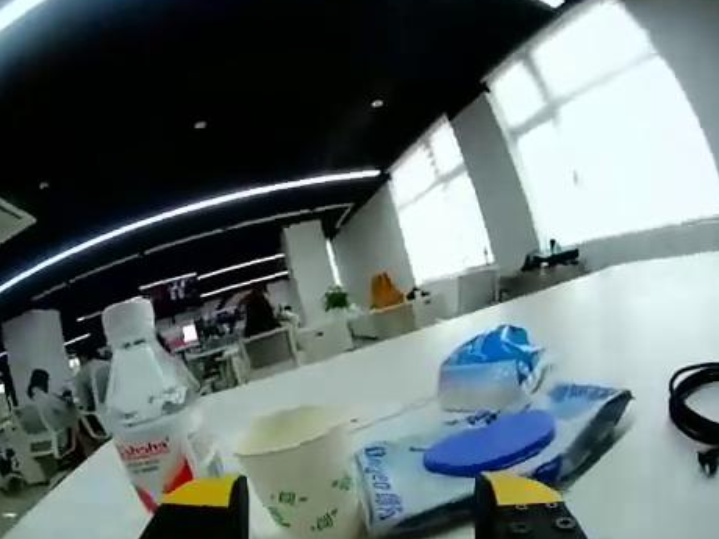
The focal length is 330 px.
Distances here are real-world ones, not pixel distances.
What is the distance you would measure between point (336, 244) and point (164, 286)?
3683 mm

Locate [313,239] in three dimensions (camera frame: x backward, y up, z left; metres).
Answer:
(-5.631, 0.513, 0.781)

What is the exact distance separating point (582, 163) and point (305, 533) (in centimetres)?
275.9

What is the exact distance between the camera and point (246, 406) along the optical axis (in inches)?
23.38

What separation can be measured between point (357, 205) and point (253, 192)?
2.288 m

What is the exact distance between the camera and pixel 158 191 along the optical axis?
3.291 meters

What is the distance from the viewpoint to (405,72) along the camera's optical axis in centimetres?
268.9

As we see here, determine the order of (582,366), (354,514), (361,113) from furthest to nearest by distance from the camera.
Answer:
(361,113) > (582,366) > (354,514)

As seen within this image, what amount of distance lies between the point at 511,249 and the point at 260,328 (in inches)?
94.41

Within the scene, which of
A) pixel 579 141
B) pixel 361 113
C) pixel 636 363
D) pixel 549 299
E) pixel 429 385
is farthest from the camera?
pixel 361 113

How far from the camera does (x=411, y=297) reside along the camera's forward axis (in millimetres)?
3646

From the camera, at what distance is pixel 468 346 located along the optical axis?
339 millimetres

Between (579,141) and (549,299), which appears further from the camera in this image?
(579,141)

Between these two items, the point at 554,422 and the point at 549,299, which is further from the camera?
the point at 549,299

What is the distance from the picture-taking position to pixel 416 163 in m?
4.326

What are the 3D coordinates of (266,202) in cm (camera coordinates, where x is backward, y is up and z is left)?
(-498.3, 107.4, 143.3)

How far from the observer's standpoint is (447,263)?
13.511ft

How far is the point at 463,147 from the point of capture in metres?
3.351

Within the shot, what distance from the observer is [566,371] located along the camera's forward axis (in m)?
0.333

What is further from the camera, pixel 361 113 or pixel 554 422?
pixel 361 113

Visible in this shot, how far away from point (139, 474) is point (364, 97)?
3.405 metres

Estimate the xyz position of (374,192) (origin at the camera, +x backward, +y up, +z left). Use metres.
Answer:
(-5.688, 1.337, -0.249)

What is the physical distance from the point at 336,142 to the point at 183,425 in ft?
13.092
